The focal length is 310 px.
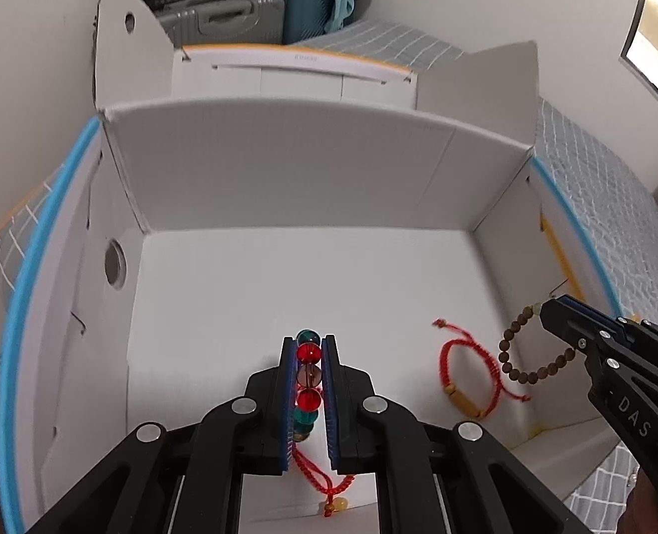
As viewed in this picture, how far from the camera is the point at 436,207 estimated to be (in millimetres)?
270

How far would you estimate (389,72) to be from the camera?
378mm

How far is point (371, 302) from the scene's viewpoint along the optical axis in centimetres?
23.9

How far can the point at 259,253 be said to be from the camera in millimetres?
241

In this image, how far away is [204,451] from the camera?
54 mm

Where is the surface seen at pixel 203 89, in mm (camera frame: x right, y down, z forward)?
(-156, -229, 321)

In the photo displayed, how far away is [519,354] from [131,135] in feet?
1.160

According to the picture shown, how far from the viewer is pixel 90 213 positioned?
0.427ft

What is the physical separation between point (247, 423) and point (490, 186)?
27.7cm

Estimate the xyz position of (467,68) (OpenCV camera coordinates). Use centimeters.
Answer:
(17.1, -23.9, 28.7)

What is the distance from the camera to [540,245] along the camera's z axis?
22.0 centimetres

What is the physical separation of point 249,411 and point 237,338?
0.138 meters

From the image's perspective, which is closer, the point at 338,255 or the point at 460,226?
the point at 338,255

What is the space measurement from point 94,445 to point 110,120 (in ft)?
0.609

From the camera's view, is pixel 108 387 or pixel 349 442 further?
pixel 108 387

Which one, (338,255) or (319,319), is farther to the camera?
(338,255)

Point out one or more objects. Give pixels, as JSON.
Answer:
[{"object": "red cord bracelet", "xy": [470, 372]}]

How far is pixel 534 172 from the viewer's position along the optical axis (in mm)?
218
